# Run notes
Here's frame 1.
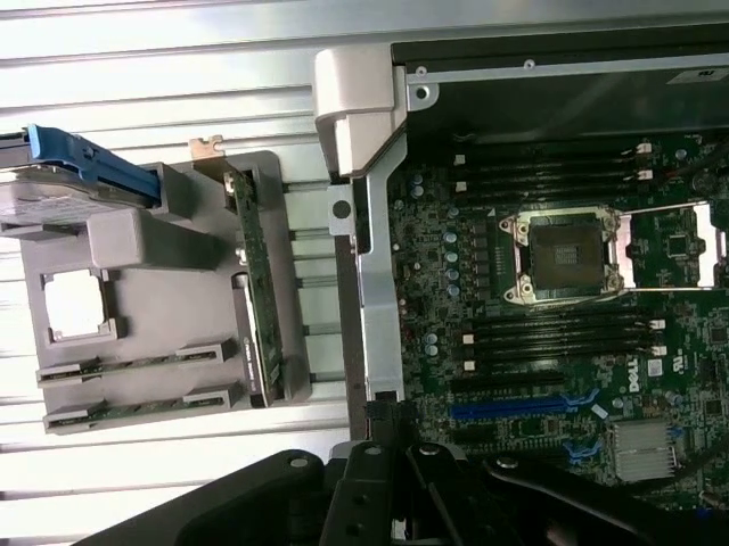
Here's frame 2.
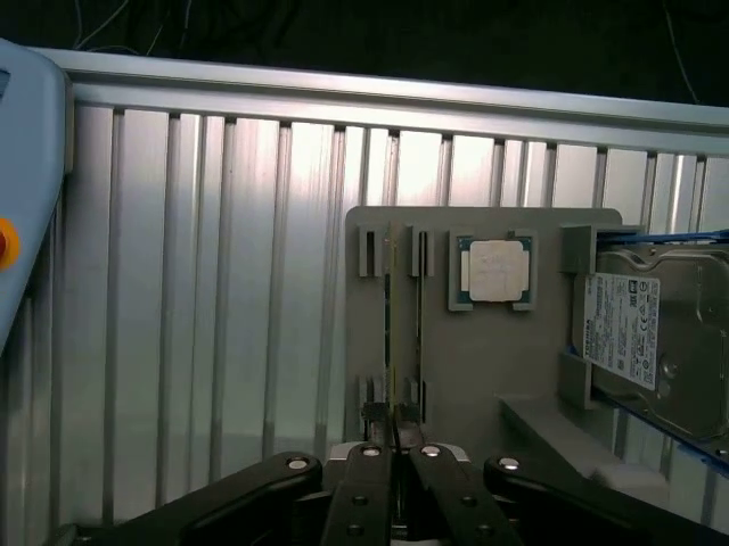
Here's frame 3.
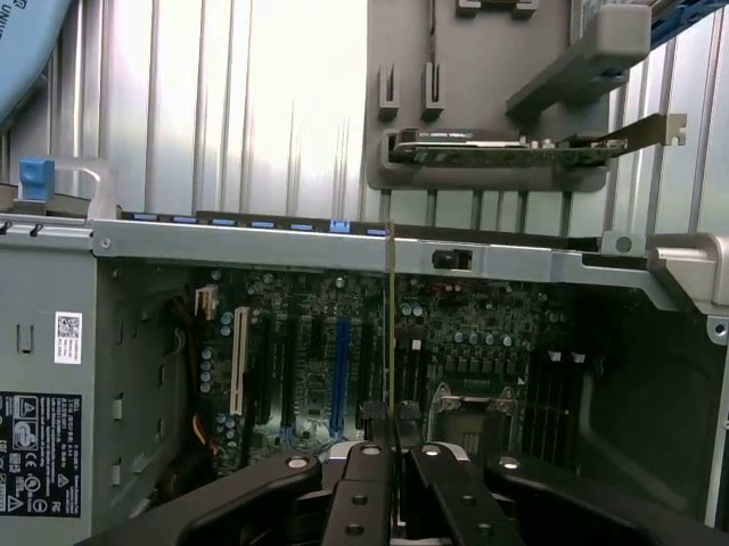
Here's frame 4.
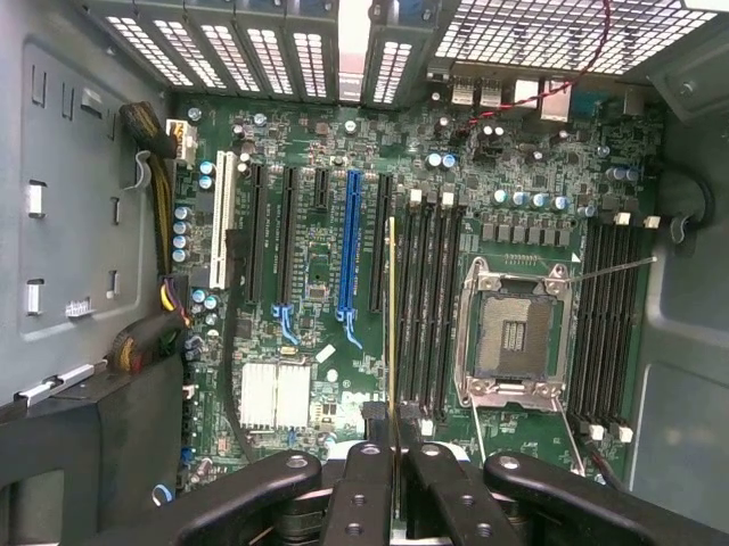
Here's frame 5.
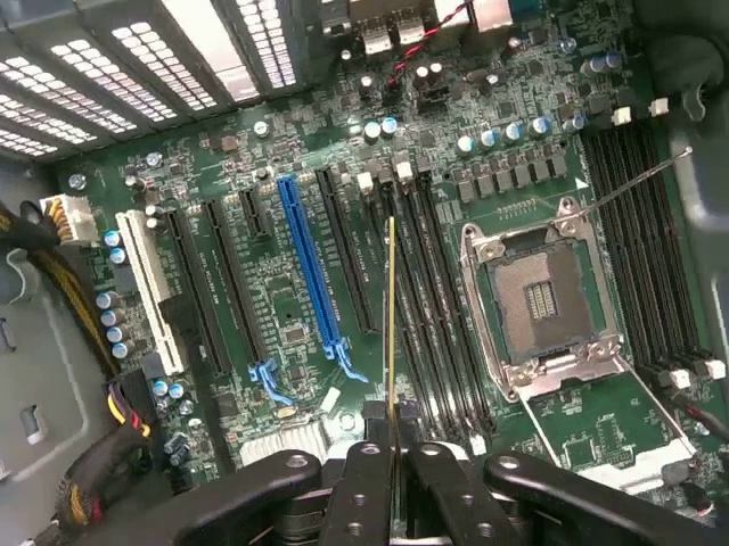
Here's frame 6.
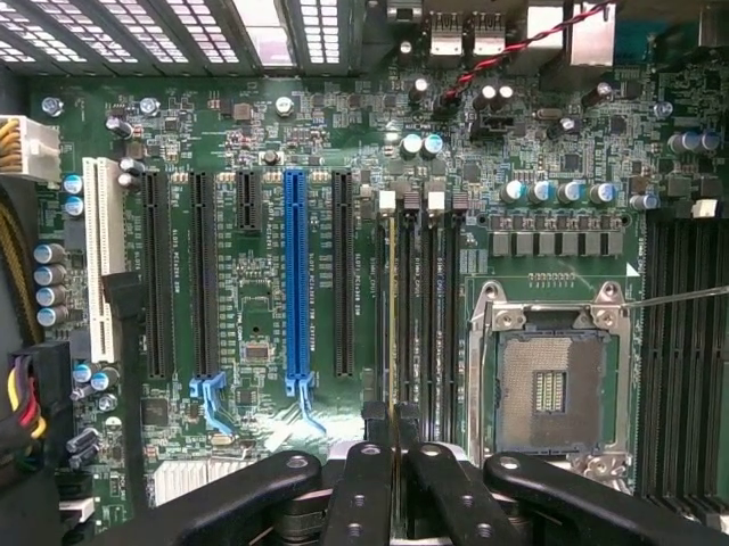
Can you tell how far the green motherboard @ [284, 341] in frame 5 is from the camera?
24.4 centimeters
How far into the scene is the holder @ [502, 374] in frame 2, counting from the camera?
33.7 centimeters
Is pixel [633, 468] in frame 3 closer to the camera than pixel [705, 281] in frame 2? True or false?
false
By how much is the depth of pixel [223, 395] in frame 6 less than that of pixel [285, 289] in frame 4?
8.9 centimeters
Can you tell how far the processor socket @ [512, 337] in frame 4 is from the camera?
30.3 centimeters
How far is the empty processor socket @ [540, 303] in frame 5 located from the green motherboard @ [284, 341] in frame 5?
14.2 centimeters
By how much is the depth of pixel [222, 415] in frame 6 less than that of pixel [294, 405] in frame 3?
16.6 centimeters
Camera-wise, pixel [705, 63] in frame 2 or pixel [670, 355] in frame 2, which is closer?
pixel [670, 355] in frame 2
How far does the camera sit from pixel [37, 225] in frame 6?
19.5 centimeters
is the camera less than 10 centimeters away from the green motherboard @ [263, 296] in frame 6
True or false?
false
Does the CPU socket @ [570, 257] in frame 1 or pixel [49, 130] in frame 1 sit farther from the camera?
the CPU socket @ [570, 257] in frame 1
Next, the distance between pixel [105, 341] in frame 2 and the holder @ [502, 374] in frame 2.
29.7 centimeters
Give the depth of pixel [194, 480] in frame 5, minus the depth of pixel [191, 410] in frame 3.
-11.5 centimeters
